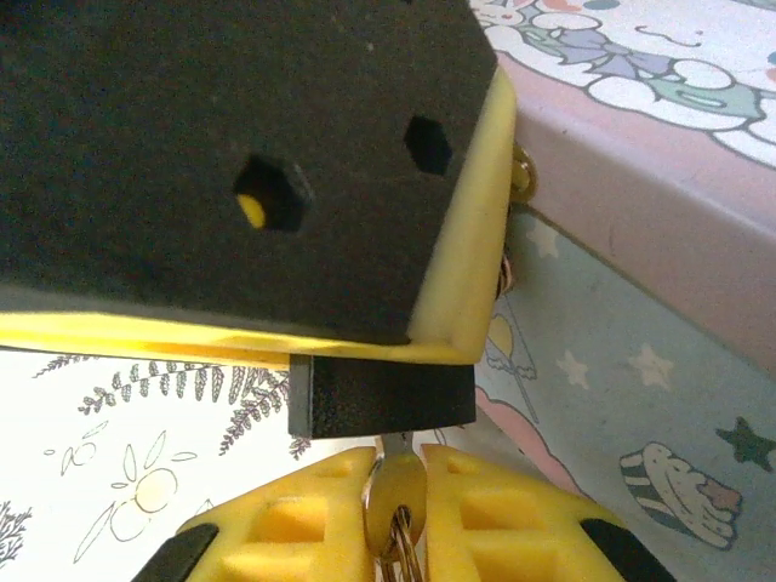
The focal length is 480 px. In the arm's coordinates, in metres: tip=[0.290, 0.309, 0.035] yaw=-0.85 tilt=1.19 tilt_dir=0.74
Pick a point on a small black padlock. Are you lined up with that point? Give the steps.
Small black padlock: pixel (378, 395)
Where the gripper would land, going straight down: (397, 471)
Gap right in the image ≈ 0.000 m
Gap up in the image ≈ -0.004 m
Image right, in the arm's axes = (cos(yaw), sin(yaw)) = (cos(-0.85), sin(-0.85)) = (0.660, -0.751)
Image up, in the arm's axes = (-sin(yaw), cos(yaw)) = (0.751, 0.660)
Move = gap right × image right + gap up × image up = 0.000 × (0.660, -0.751) + (-0.004) × (0.751, 0.660) = (-0.003, -0.003) m
Target = tip + move = (0.290, 0.309) + (-0.003, -0.003) = (0.287, 0.306) m
Distance to move = √((-0.003)² + (-0.003)²) = 0.004 m
Lined up (within 0.02 m)? 0.004 < 0.02, so yes
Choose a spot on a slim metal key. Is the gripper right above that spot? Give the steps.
Slim metal key: pixel (389, 495)
Where the gripper would land, going straight down: (397, 471)
Gap right in the image ≈ -0.001 m
Gap up in the image ≈ -0.011 m
Image right, in the arm's axes = (cos(yaw), sin(yaw)) = (cos(-0.85), sin(-0.85)) = (0.660, -0.751)
Image up, in the arm's axes = (-sin(yaw), cos(yaw)) = (0.751, 0.660)
Move = gap right × image right + gap up × image up = -0.001 × (0.660, -0.751) + (-0.011) × (0.751, 0.660) = (-0.009, -0.007) m
Target = tip + move = (0.290, 0.309) + (-0.009, -0.007) = (0.281, 0.302) m
Distance to move = √((-0.009)² + (-0.007)²) = 0.011 m
Lined up (within 0.02 m)? 0.011 < 0.02, so yes
